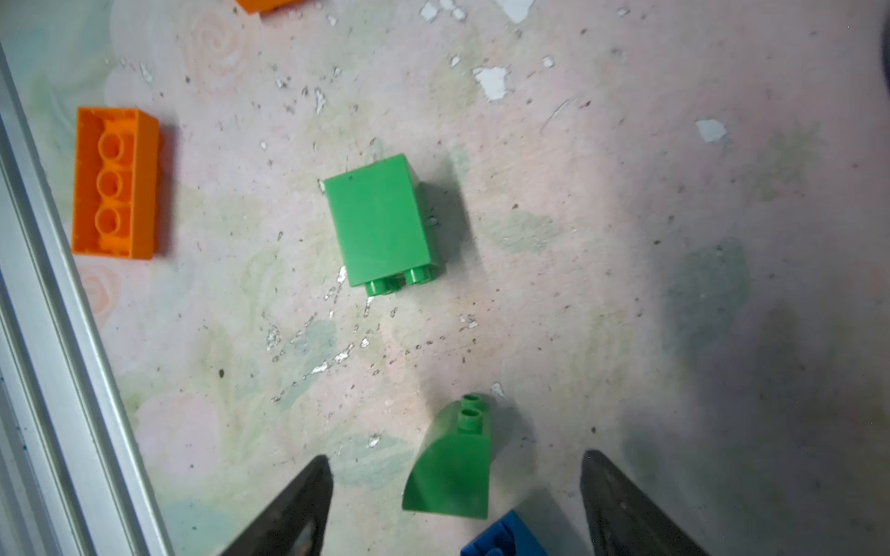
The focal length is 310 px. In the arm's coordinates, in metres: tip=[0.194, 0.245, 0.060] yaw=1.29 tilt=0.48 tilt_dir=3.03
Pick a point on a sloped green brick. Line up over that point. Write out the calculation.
Sloped green brick: pixel (450, 476)
Where the gripper would land: (453, 440)
Gap right in the picture ≈ -0.002 m
Gap up in the picture ≈ -0.012 m
Picture right, in the arm's axes = (cos(yaw), sin(yaw)) = (cos(1.29), sin(1.29)) = (0.277, 0.961)
Picture up, in the arm's axes = (-sin(yaw), cos(yaw)) = (-0.961, 0.277)
Move = gap right × picture right + gap up × picture up = -0.002 × (0.277, 0.961) + (-0.012) × (-0.961, 0.277) = (0.011, -0.005) m
Goal = tip + move = (0.194, 0.245) + (0.011, -0.005) = (0.205, 0.240) m
Distance to move = √(0.011² + (-0.005)²) = 0.012 m
Lined up before the move (within 0.02 m)? 0.012 < 0.02, so yes
